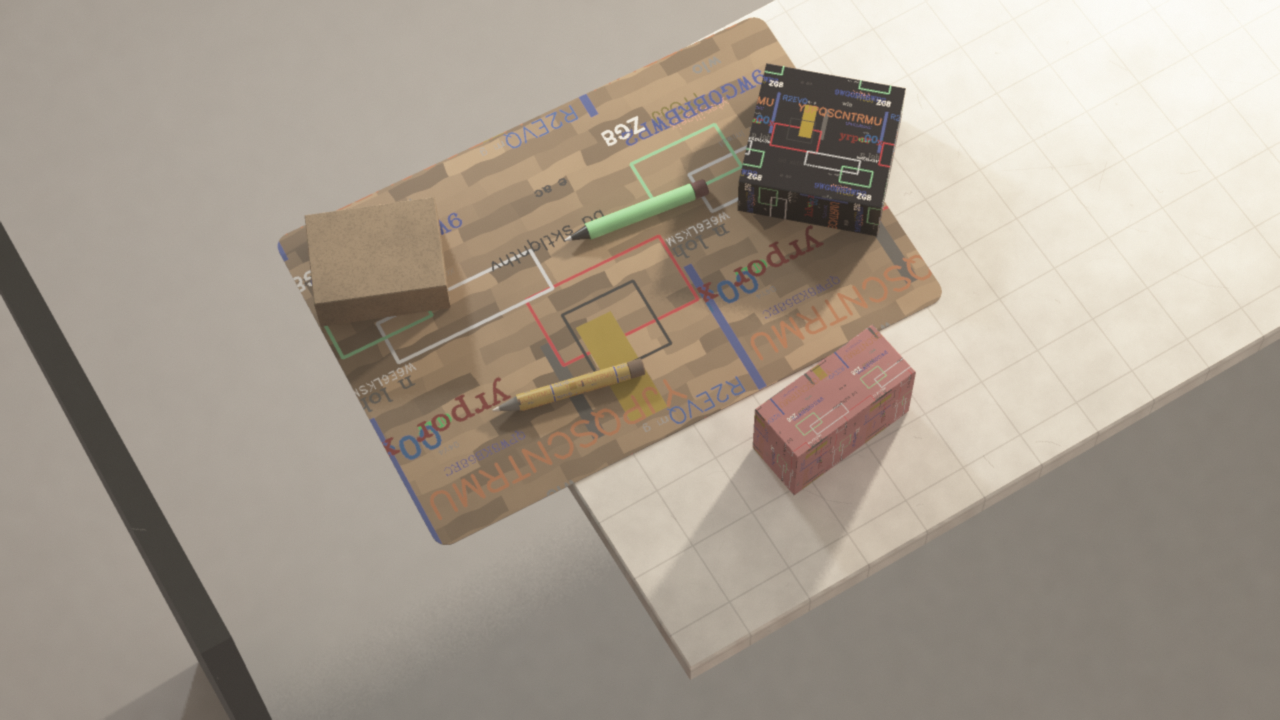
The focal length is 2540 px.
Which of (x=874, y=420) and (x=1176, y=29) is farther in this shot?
(x=1176, y=29)

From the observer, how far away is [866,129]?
2191 mm

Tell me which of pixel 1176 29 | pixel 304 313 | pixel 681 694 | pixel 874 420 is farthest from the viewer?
pixel 304 313

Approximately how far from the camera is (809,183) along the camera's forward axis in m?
2.169

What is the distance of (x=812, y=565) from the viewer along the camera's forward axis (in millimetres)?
2077

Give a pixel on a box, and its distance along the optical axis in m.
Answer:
(833, 409), 2.050 m

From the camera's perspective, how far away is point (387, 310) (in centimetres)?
216.8

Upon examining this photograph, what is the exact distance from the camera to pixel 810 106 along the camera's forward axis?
220.2cm

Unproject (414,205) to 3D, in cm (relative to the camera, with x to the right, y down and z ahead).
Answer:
(-19.3, -13.2, 217.7)

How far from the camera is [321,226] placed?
217.0cm

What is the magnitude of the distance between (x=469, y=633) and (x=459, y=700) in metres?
0.079

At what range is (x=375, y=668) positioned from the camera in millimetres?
2857

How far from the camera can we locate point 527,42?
3211mm

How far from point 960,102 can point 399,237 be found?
0.516 m

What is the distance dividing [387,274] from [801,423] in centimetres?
38.0

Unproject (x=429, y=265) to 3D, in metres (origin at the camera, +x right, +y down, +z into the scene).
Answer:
(-0.178, -0.080, 2.152)

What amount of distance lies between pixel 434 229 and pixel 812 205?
12.77 inches

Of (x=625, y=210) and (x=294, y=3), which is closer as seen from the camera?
(x=625, y=210)
